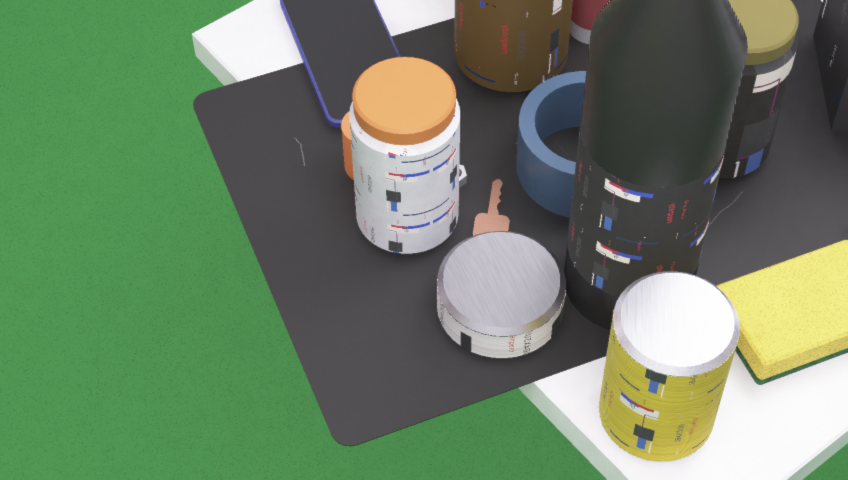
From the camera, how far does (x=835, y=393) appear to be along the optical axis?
989 mm

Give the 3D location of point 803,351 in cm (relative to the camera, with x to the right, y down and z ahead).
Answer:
(24.3, 7.1, 97.7)

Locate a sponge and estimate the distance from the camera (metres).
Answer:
[792, 313], 0.992 metres

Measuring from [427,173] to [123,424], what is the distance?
32.83 inches

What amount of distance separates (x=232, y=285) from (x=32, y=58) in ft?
1.567

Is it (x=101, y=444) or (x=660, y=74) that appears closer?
(x=660, y=74)

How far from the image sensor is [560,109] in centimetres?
110.6

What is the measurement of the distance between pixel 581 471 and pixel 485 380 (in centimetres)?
70.2

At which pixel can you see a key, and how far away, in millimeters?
(492,216), 1073 millimeters

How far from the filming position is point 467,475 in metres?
1.664

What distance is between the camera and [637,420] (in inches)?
36.39

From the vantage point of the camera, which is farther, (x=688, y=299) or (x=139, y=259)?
(x=139, y=259)

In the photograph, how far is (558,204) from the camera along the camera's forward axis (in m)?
1.068

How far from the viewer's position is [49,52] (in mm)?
2053

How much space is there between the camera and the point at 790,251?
1.056 meters

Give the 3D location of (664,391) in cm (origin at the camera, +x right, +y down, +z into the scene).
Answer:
(14.0, 8.8, 88.9)

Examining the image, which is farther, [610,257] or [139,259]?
[139,259]

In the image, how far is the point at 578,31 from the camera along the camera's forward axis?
1.172m

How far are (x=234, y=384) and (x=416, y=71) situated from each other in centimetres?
82.8
